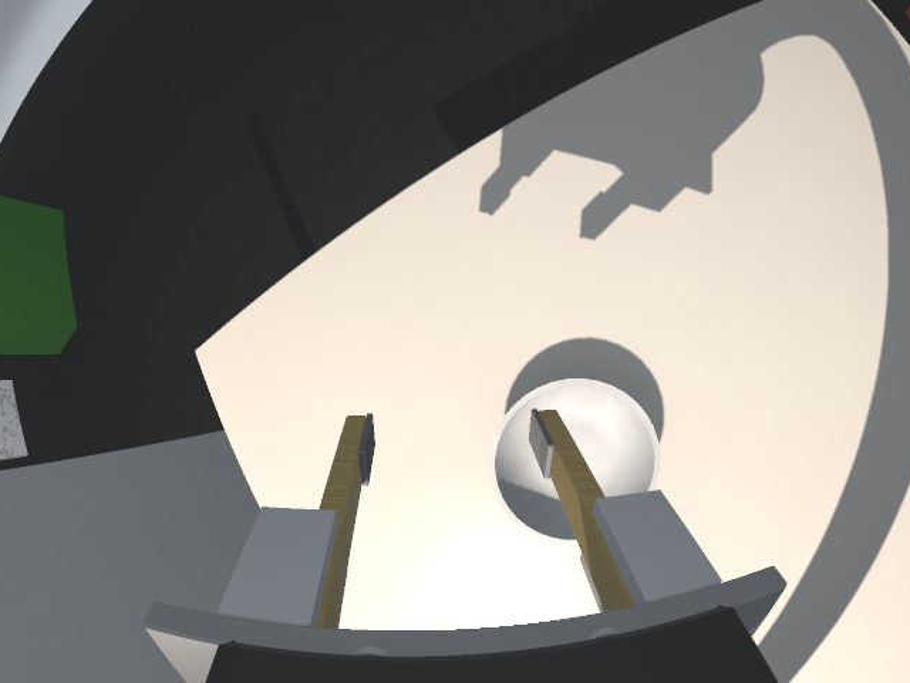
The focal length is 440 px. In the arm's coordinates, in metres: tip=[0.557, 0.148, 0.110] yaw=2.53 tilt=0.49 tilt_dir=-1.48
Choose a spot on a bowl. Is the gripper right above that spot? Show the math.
Bowl: pixel (600, 440)
Going straight down, the gripper lands at: (505, 394)
Error right in the picture: about 0.053 m
Error up in the picture: about -0.025 m
Picture right, in the arm's axes = (cos(yaw), sin(yaw)) = (cos(2.53), sin(2.53)) = (-0.819, 0.574)
Picture up, in the arm's axes = (-sin(yaw), cos(yaw)) = (-0.574, -0.819)
Move = error right * picture right + error up * picture up = 0.053 * (-0.819, 0.574) + (-0.025) * (-0.574, -0.819) = (-0.029, 0.051) m
Target = tip + move = (0.557, 0.148) + (-0.029, 0.051) = (0.528, 0.199) m
Length of the move = sqrt((-0.029)^2 + 0.051^2) = 0.059 m
Lined up (within 0.02 m)? 0.059 >= 0.02, so no
